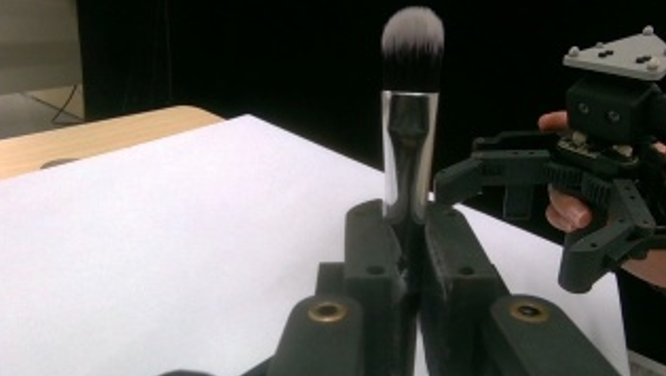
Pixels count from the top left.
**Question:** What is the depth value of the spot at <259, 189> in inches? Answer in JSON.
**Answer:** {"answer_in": 18.5}

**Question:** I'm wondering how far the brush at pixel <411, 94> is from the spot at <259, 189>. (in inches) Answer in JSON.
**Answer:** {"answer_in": 15.6}

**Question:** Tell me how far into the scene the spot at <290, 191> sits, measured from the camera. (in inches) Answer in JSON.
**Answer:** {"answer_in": 19.0}

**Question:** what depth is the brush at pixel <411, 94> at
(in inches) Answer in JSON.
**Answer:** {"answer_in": 3.3}

